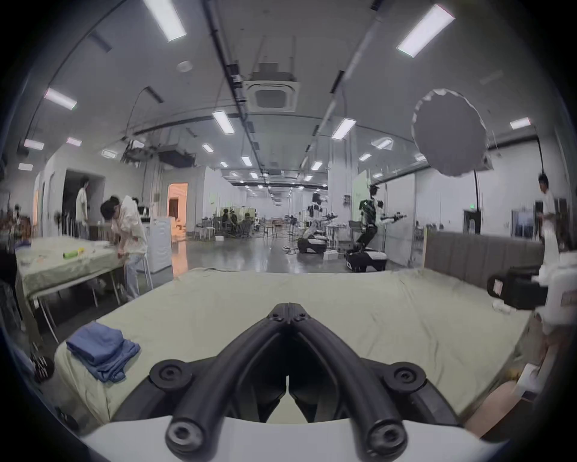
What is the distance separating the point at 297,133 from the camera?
289.34 inches

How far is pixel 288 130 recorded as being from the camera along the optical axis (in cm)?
715.7

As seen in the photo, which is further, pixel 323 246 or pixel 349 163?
pixel 349 163

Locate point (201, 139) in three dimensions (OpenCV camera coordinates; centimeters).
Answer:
(-468.9, -494.7, 754.2)

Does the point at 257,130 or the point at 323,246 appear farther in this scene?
the point at 257,130

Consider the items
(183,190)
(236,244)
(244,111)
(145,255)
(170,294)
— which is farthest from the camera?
(183,190)

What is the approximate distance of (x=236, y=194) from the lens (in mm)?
8086

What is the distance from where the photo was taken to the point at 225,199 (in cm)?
799.0

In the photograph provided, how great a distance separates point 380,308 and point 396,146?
9.620 meters

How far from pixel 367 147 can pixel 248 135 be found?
6.137 metres

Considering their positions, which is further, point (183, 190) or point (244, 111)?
point (183, 190)

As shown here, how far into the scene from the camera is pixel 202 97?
416.9 centimetres

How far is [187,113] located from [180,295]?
24.125 feet

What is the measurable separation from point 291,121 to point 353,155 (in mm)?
3100

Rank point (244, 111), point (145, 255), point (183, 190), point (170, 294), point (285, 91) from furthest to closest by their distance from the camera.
point (183, 190), point (244, 111), point (285, 91), point (145, 255), point (170, 294)

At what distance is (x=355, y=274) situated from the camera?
3.904ft

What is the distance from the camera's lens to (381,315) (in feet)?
1.888

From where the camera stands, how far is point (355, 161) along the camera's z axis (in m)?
6.225

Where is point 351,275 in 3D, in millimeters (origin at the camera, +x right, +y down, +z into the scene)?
(460, 316, 1170)

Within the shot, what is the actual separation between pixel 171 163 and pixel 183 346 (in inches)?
311.85

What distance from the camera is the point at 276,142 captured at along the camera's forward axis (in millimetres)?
8137

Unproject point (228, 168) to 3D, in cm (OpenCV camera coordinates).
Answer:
(-315.6, -334.5, 829.0)

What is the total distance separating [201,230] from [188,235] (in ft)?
3.270
